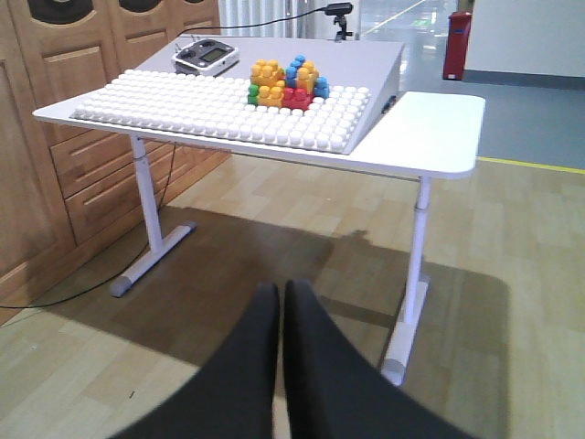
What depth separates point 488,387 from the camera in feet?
3.99

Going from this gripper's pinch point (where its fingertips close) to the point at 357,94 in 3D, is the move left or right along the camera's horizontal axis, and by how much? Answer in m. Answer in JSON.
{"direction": "right", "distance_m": 0.179}

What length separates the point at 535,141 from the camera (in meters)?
2.86

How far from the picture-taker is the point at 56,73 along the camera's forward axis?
4.909ft

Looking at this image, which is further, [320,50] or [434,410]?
[320,50]

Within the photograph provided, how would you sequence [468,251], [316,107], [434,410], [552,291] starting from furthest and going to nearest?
[468,251] > [552,291] > [434,410] > [316,107]

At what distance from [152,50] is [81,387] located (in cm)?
132.1

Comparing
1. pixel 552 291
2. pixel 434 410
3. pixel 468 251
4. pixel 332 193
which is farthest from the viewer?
pixel 332 193

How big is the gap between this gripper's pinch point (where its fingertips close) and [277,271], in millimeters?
1598

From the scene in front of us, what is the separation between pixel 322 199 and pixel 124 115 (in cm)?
124.4

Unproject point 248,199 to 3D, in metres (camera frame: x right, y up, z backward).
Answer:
(-0.170, 0.003, -2.232)

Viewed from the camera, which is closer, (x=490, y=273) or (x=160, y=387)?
(x=160, y=387)

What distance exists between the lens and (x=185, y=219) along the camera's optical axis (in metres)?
2.07

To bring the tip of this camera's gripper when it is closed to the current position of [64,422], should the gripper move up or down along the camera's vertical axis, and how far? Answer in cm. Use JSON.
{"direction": "down", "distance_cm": 52.9}

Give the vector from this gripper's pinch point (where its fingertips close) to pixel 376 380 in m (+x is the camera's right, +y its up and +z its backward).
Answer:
(0.015, 0.001, 0.047)

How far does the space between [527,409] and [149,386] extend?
38.80 inches

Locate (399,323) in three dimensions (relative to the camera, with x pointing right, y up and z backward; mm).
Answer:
(355, -372, -1377)

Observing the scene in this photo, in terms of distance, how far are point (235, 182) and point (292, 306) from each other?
7.638 feet

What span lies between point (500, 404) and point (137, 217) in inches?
60.13

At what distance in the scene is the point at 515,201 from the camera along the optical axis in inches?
84.87

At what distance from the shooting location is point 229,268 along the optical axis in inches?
67.58

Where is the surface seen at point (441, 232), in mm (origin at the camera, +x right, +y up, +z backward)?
(676, -137, -1928)

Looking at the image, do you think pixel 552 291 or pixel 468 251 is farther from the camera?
pixel 468 251

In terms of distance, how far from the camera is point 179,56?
4.332 ft

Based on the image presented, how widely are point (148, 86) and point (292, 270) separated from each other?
0.83 meters

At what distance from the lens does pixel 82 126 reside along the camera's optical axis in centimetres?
120.1

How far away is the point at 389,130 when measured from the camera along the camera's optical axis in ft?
3.52
